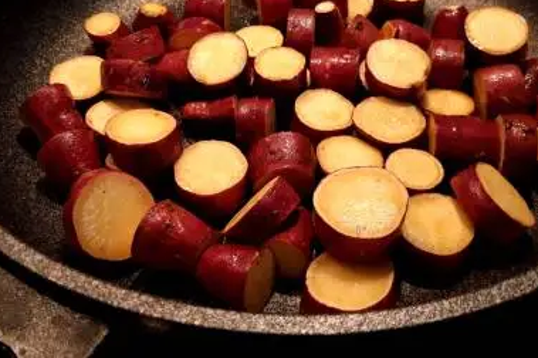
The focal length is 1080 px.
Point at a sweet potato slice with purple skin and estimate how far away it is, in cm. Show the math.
Position in the image: (358, 213)
Edges: (335, 256), (382, 168)
Apparent size = √((382 − 335)² + (256 − 168)²) = 100 px
Physical size ≈ 3.8 cm
Distance = focal length × physical size / apparent size = 1080 × 3.8 / 100 = 41.0 cm
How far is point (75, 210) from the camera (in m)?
0.419
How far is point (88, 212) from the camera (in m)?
0.421
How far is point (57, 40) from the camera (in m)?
0.529
